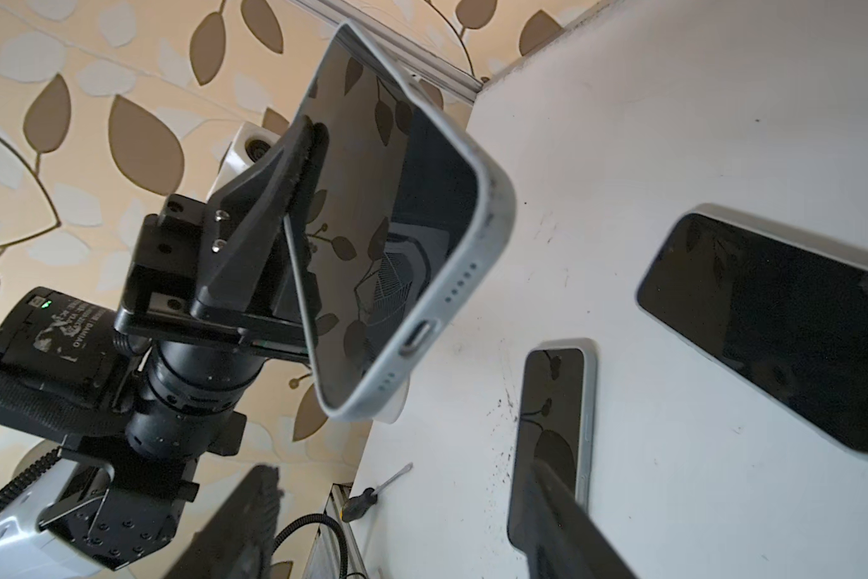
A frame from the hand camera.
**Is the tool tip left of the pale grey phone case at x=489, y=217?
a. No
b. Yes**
b.

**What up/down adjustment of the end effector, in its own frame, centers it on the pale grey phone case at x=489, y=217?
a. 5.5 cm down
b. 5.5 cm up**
b.

